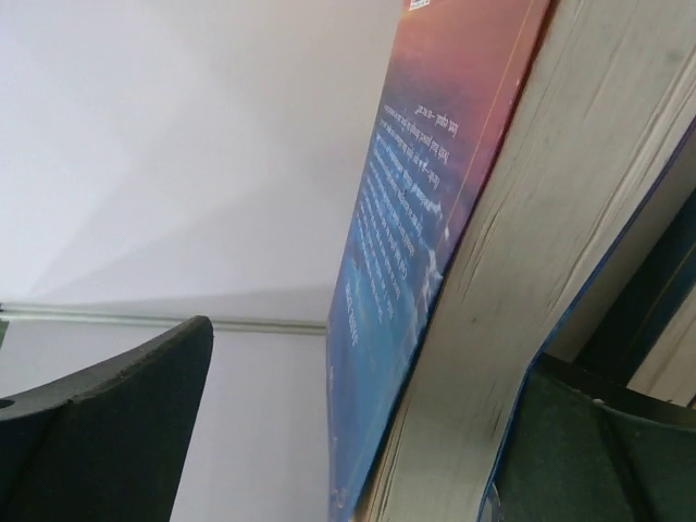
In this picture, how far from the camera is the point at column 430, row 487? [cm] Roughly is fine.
10 cm.
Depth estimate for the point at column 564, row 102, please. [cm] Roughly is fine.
7 cm.
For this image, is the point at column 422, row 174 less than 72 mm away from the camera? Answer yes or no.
No.
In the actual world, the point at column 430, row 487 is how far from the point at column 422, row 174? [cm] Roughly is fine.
8 cm.
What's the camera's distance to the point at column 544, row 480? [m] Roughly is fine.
0.09 m.
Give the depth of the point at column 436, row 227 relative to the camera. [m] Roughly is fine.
0.09 m.
